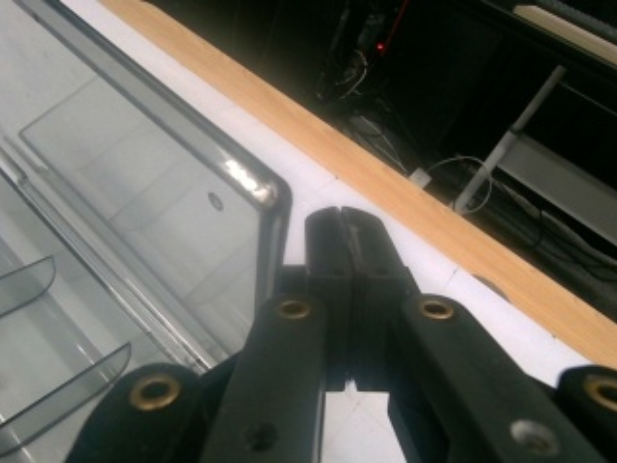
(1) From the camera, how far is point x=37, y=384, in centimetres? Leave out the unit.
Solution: 17.4
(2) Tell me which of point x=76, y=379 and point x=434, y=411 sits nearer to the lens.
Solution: point x=434, y=411
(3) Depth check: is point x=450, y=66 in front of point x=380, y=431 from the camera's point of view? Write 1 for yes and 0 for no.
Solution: 0
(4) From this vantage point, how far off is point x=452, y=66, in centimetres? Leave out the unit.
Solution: 152.6
